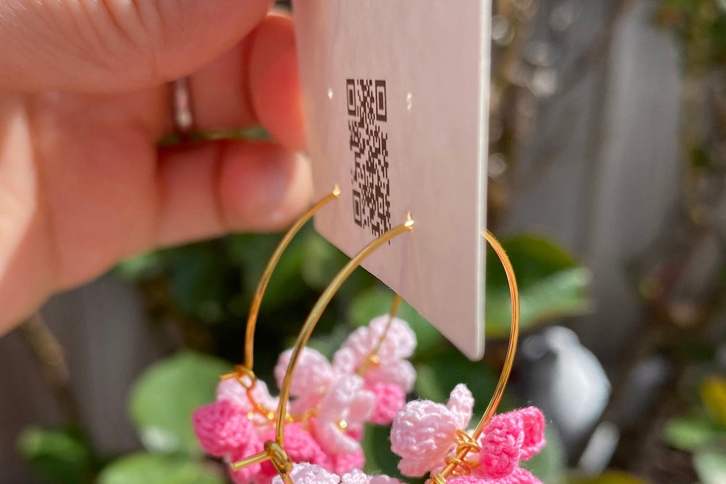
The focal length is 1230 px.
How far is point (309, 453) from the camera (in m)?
0.148
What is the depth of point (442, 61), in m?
0.126
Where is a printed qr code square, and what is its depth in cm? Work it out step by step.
Pixel: (369, 154)
Endpoints: (365, 79), (375, 234)
Size in the image = sqrt((375 - 365)^2 + (234 - 79)^2) = 155 px
Real size: about 1.8 cm
Distance = focal length * real size / size in the image = 1230 * 1.8 / 155 = 14.3 cm
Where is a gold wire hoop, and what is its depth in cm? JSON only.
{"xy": [464, 447], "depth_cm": 13.8}
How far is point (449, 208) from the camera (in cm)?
12.8
